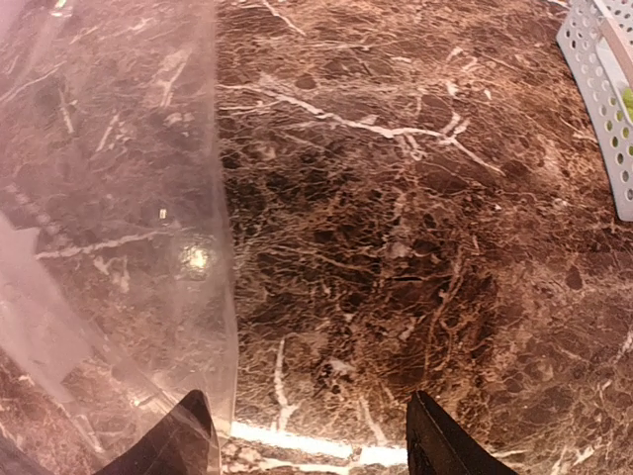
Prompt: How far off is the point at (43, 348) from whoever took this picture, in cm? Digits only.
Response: 22.0

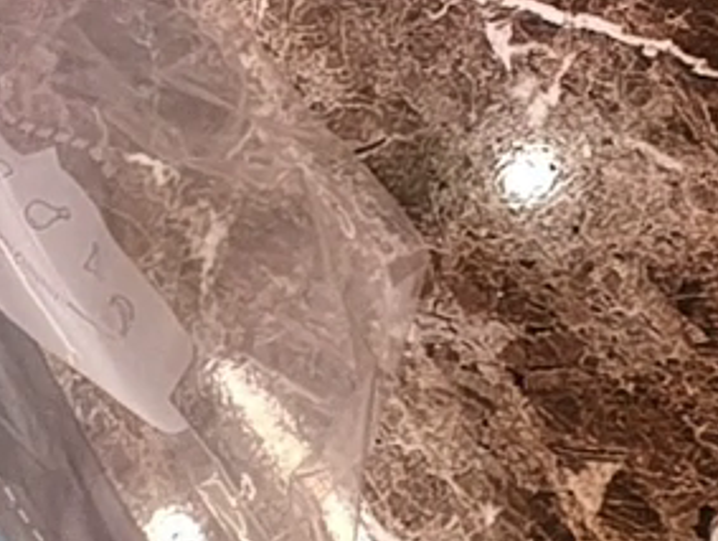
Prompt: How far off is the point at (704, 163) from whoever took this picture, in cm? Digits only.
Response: 24.0

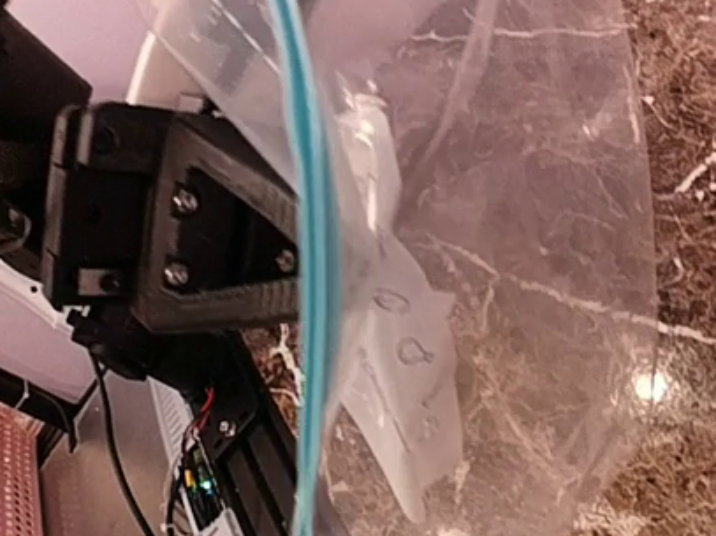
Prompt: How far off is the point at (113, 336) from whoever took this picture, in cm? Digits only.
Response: 44.8

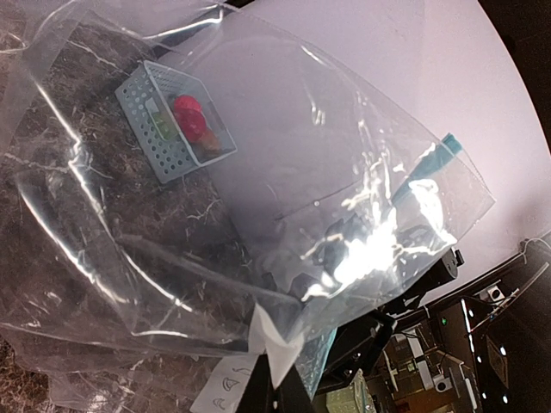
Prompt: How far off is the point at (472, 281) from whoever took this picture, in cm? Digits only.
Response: 69.1

